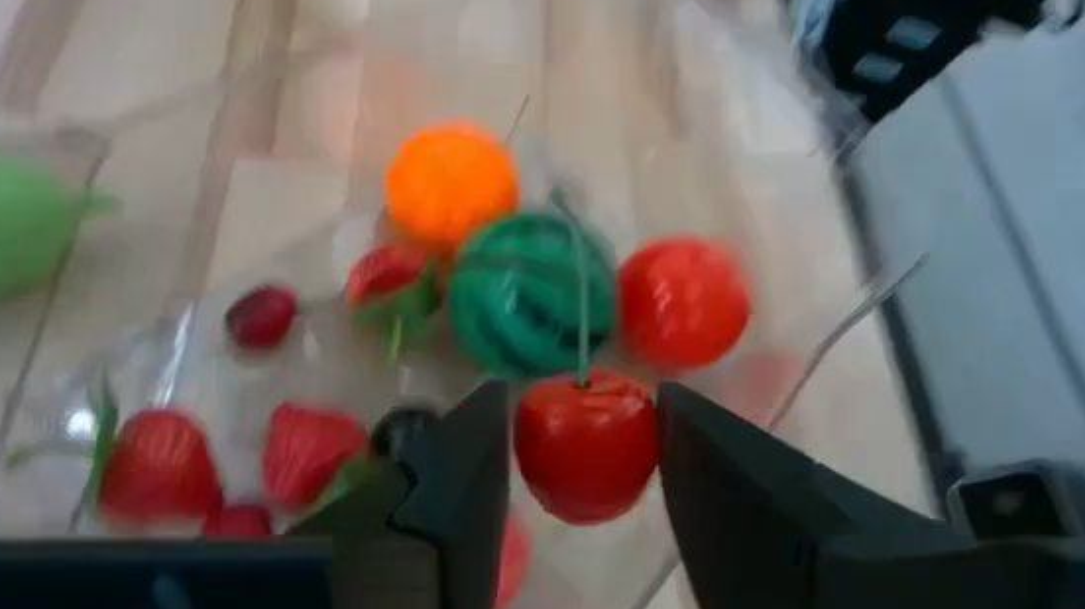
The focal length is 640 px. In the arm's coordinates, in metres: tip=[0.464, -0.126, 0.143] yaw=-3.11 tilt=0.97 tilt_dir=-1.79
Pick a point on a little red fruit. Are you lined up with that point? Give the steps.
Little red fruit: pixel (584, 450)
Where the gripper would land if lowered vertically: (584, 408)
Gap right in the image ≈ -0.003 m
Gap up in the image ≈ -0.010 m
Image right, in the arm's axes = (cos(yaw), sin(yaw)) = (cos(-3.11), sin(-3.11)) = (-1.000, -0.032)
Image up, in the arm's axes = (-sin(yaw), cos(yaw)) = (0.032, -1.000)
Move = gap right · image right + gap up · image up = -0.003 · (-1.000, -0.032) + (-0.010) · (0.032, -1.000) = (0.003, 0.010) m
Goal = tip + move = (0.464, -0.126) + (0.003, 0.010) = (0.467, -0.116) m
Length of the move = √(0.003² + 0.010²) = 0.010 m
Lined up (within 0.02 m)? 0.010 < 0.02, so yes
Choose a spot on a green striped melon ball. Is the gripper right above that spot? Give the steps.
Green striped melon ball: pixel (525, 291)
Where the gripper would land if lowered vertically: (584, 408)
Gap right in the image ≈ 0.012 m (measured parallel to the ground, though from here the point appears left of the landing spot)
Gap up in the image ≈ 0.065 m
Image right, in the arm's axes = (cos(yaw), sin(yaw)) = (cos(-3.11), sin(-3.11)) = (-1.000, -0.032)
Image up, in the arm's axes = (-sin(yaw), cos(yaw)) = (0.032, -1.000)
Move = gap right · image right + gap up · image up = 0.012 · (-1.000, -0.032) + 0.065 · (0.032, -1.000) = (-0.010, -0.065) m
Goal = tip + move = (0.464, -0.126) + (-0.010, -0.065) = (0.454, -0.191) m
Length of the move = √((-0.010)² + (-0.065)²) = 0.066 m
Lined up (within 0.02 m)? 0.066 ≥ 0.02, so no
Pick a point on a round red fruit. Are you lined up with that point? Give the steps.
Round red fruit: pixel (683, 301)
Where the gripper would land if lowered vertically: (584, 408)
Gap right in the image ≈ 0.078 m
Gap up in the image ≈ 0.083 m
Image right, in the arm's axes = (cos(yaw), sin(yaw)) = (cos(-3.11), sin(-3.11)) = (-1.000, -0.032)
Image up, in the arm's axes = (-sin(yaw), cos(yaw)) = (0.032, -1.000)
Move = gap right · image right + gap up · image up = 0.078 · (-1.000, -0.032) + 0.083 · (0.032, -1.000) = (-0.075, -0.085) m
Goal = tip + move = (0.464, -0.126) + (-0.075, -0.085) = (0.389, -0.211) m
Length of the move = √((-0.075)² + (-0.085)²) = 0.113 m
Lined up (within 0.02 m)? 0.113 ≥ 0.02, so no
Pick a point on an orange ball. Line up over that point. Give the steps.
Orange ball: pixel (453, 181)
Where the gripper would land if lowered vertically: (584, 408)
Gap right in the image ≈ -0.011 m
Gap up in the image ≈ 0.117 m
Image right, in the arm's axes = (cos(yaw), sin(yaw)) = (cos(-3.11), sin(-3.11)) = (-1.000, -0.032)
Image up, in the arm's axes = (-sin(yaw), cos(yaw)) = (0.032, -1.000)
Move = gap right · image right + gap up · image up = -0.011 · (-1.000, -0.032) + 0.117 · (0.032, -1.000) = (0.015, -0.117) m
Goal = tip + move = (0.464, -0.126) + (0.015, -0.117) = (0.479, -0.243) m
Length of the move = √(0.015² + (-0.117)²) = 0.118 m
Already lined up (within 0.02 m)? 0.118 ≥ 0.02, so no
